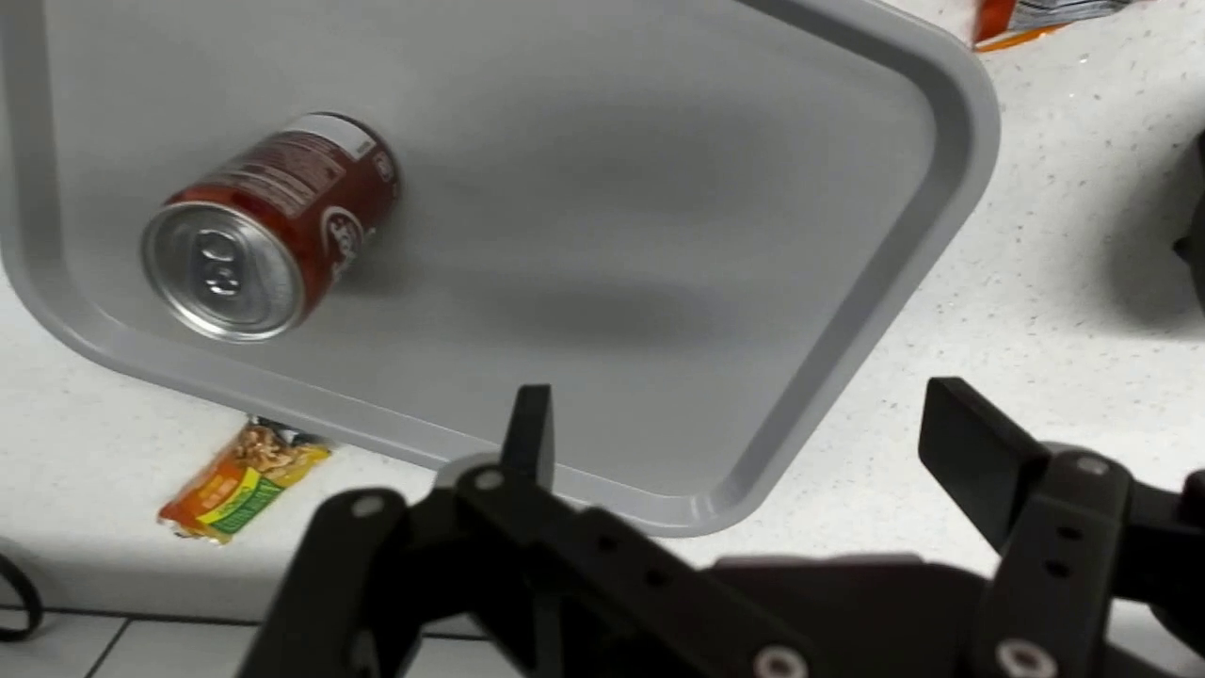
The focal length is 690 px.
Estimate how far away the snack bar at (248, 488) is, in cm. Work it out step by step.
True size ~ 4.3 cm
Edge pixels: (218, 453), (265, 508)
Size in pixels = sqrt((265 - 218)**2 + (508 - 453)**2) = 72 px
Distance from the camera = focal length * true size / size in pixels = 690 * 4.3 / 72 = 41.2 cm
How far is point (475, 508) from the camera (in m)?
0.104
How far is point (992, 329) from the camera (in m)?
0.347
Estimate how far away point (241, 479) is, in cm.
40.0
